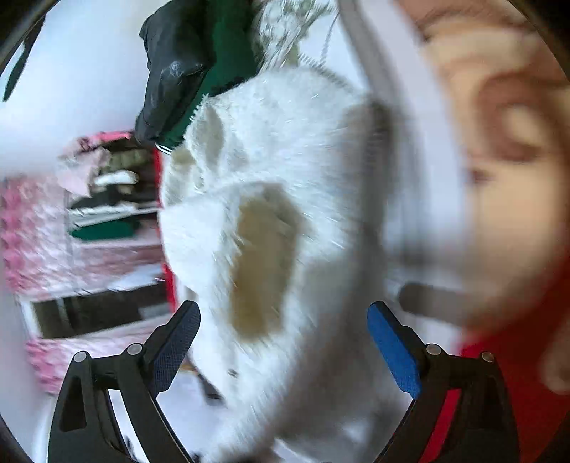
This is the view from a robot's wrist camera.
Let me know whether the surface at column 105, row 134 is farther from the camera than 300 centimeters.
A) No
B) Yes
A)
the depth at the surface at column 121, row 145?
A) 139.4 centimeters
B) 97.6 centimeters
A)
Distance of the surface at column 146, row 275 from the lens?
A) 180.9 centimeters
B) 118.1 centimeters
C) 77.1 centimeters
A)
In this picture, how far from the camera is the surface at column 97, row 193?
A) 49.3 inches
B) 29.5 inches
A)
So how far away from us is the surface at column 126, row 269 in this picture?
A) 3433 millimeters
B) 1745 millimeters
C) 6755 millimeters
B)
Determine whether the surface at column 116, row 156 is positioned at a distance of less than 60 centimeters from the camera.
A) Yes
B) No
B)
